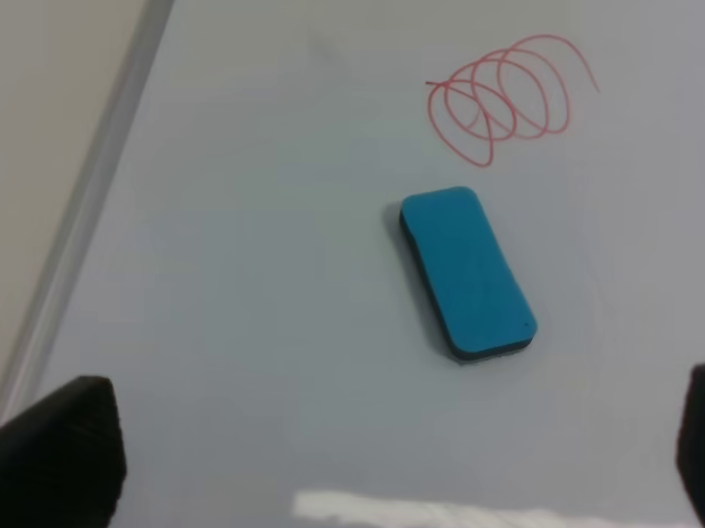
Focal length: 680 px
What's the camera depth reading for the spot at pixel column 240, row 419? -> roughly 13 inches
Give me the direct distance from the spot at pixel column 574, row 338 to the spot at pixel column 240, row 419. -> roughly 7 inches
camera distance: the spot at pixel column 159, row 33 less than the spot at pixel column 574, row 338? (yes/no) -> no
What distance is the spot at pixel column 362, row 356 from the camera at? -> roughly 14 inches
